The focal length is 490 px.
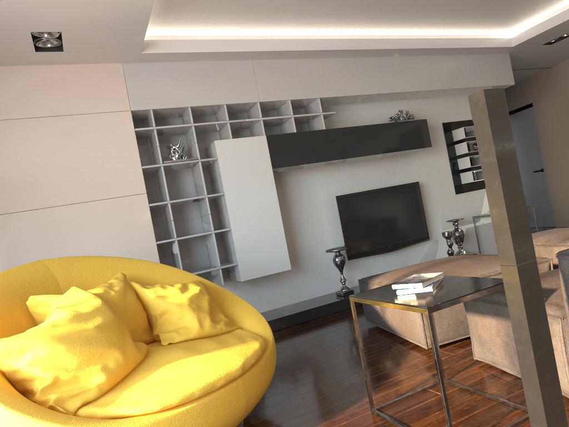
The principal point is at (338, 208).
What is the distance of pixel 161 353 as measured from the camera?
230cm

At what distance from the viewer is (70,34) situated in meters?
3.38

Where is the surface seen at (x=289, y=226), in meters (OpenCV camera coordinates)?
(-0.50, 0.18, 5.03)

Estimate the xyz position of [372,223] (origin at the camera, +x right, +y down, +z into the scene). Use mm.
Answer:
(367, 159, 5325)

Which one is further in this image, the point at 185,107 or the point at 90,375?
the point at 185,107

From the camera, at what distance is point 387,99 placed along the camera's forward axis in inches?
221

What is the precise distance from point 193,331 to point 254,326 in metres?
0.39

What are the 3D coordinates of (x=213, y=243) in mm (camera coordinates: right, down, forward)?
(-1111, 307, 4337)

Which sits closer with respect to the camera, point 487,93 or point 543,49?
point 487,93

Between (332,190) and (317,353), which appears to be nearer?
(317,353)

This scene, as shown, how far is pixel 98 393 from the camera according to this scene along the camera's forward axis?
75.8 inches

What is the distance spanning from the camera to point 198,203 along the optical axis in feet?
15.1

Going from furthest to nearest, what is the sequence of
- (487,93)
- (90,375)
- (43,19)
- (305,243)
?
1. (305,243)
2. (43,19)
3. (90,375)
4. (487,93)

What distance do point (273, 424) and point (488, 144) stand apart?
170 cm

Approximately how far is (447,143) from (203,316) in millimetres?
4265

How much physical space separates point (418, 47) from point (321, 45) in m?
1.17

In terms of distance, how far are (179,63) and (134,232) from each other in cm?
152

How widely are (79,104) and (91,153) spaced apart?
399 mm

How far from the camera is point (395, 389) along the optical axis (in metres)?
2.54

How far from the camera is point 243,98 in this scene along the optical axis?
452 centimetres

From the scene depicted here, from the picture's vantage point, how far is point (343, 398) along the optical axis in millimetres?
2543

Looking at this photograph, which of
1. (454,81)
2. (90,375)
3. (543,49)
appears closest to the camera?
(90,375)

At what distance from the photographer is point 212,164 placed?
4.56m
